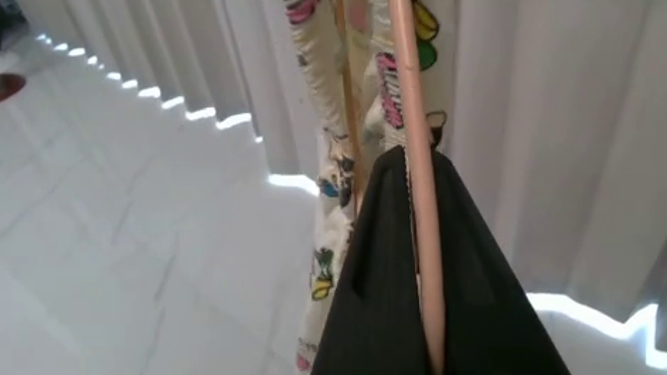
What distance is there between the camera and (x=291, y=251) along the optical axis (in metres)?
1.483

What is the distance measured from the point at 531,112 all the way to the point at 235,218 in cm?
105.9

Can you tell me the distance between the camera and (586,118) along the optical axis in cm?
82.8

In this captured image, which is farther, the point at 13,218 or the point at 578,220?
the point at 13,218

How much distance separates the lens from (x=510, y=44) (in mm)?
854

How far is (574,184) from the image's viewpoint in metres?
0.930

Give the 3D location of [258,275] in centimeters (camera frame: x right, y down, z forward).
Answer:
(-22.6, 26.9, 144.1)

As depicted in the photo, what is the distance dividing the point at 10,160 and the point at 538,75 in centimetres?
216.3

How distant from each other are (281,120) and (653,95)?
109.7cm

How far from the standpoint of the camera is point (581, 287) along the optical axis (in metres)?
1.079

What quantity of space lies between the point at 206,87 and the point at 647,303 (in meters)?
1.692

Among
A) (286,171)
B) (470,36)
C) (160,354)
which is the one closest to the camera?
(470,36)

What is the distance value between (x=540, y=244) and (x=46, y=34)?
123.32 inches

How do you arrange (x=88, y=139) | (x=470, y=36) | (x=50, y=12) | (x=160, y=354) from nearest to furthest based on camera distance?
(x=470, y=36), (x=160, y=354), (x=88, y=139), (x=50, y=12)

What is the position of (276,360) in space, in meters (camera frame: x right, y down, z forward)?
(-0.145, 0.455, 1.235)

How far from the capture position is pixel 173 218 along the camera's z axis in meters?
1.667

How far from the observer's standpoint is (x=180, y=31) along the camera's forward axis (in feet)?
5.911

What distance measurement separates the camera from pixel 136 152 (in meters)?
1.964

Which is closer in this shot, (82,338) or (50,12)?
(82,338)

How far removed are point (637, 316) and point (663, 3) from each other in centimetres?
74.2

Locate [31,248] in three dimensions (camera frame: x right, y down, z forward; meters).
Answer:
(-1.037, 0.209, 1.663)

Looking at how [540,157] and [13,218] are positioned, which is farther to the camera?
[13,218]

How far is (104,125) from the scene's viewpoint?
2136mm
